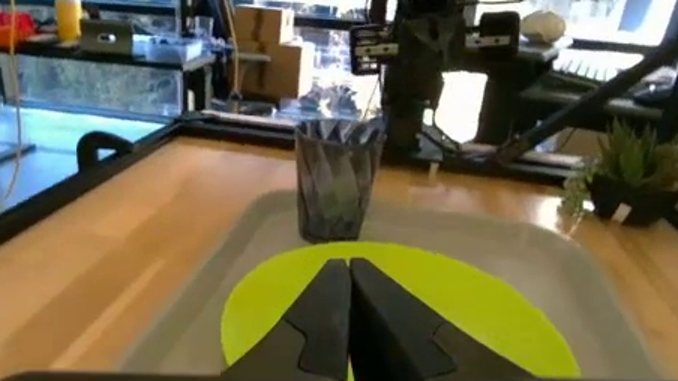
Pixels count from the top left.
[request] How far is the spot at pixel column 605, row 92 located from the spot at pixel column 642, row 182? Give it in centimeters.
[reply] About 15.4 cm
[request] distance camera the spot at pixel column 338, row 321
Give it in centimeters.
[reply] About 7.4 cm
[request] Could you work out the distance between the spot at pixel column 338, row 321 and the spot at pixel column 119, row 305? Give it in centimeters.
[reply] About 34.6 cm
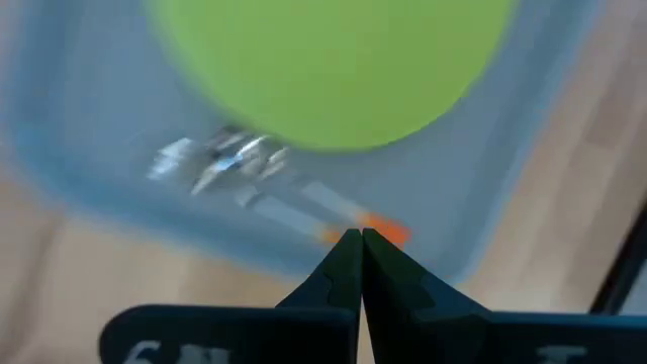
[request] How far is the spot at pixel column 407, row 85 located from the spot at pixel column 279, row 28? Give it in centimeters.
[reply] About 10.0 cm
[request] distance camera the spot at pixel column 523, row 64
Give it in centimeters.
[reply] About 26.5 cm
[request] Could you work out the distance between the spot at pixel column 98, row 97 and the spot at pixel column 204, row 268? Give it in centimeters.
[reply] About 14.7 cm
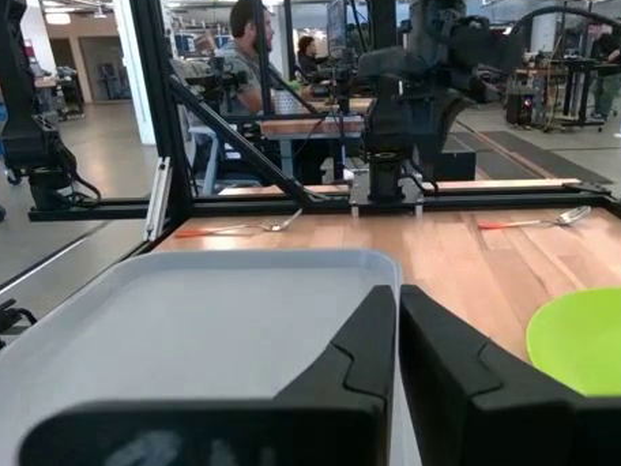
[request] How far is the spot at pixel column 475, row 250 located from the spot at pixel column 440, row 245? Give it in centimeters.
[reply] About 4.9 cm
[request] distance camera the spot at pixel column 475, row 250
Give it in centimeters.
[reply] About 58.1 cm
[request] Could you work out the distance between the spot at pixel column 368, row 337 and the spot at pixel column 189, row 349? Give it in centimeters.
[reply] About 37.7 cm
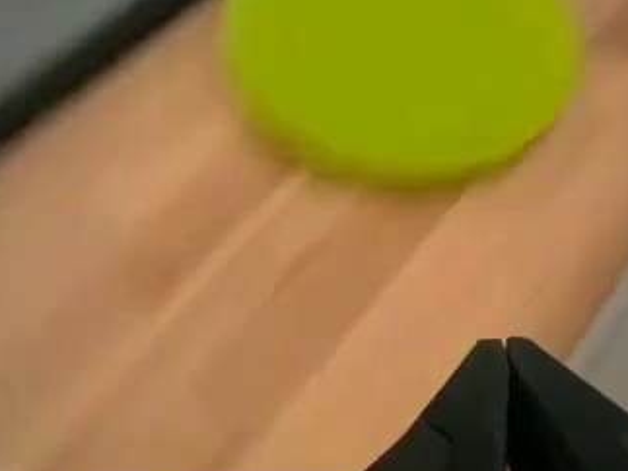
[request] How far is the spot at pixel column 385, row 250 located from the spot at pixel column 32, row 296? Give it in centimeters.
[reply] About 19.6 cm
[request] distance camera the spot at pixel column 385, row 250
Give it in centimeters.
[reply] About 37.9 cm
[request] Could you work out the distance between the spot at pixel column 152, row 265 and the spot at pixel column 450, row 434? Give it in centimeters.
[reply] About 33.0 cm
